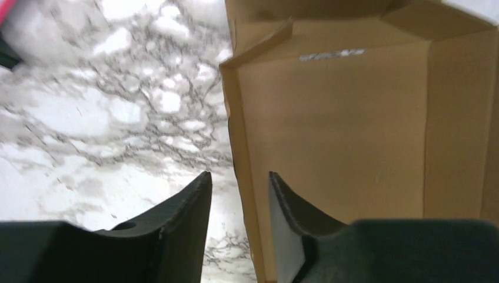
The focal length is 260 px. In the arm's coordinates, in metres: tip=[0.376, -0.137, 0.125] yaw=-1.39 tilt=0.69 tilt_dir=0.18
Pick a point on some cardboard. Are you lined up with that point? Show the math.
Cardboard: at (361, 79)
Going straight down, the gripper lands at: (243, 145)
Error right in the picture ~ 0.111 m
Error up in the picture ~ 0.062 m
Picture right, in the arm's axes = (cos(yaw), sin(yaw)) = (cos(-1.39), sin(-1.39)) = (0.180, -0.984)
Picture up, in the arm's axes = (-sin(yaw), cos(yaw)) = (0.984, 0.180)
Move = error right * picture right + error up * picture up = 0.111 * (0.180, -0.984) + 0.062 * (0.984, 0.180) = (0.081, -0.098) m
Goal = tip + move = (0.376, -0.137) + (0.081, -0.098) = (0.457, -0.235) m
Distance to move = sqrt(0.081**2 + (-0.098)**2) = 0.127 m
Lined up (within 0.02 m)? 0.127 >= 0.02, so no
